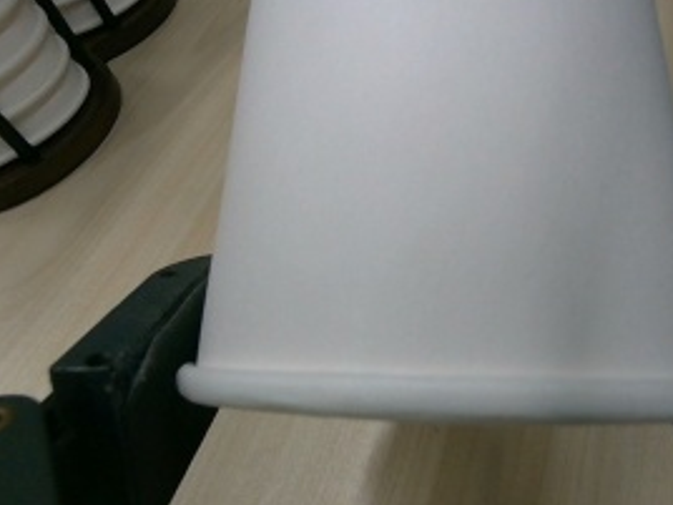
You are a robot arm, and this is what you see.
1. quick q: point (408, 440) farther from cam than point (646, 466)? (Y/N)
Y
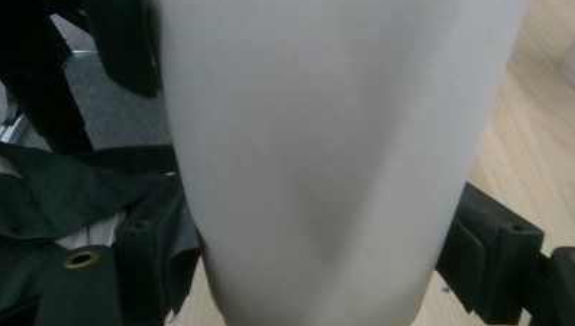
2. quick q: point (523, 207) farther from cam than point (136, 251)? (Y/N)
Y
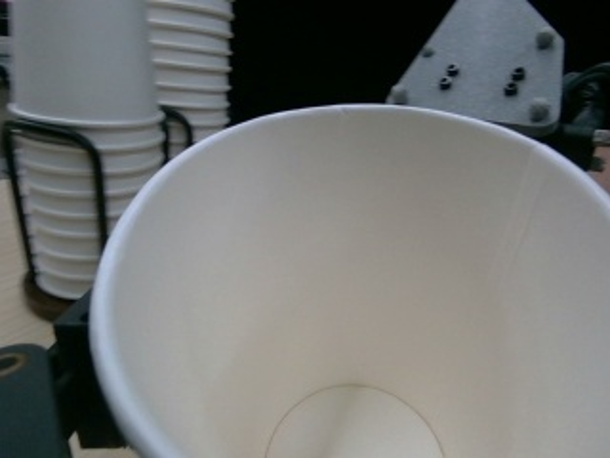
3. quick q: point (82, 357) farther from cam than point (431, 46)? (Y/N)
N
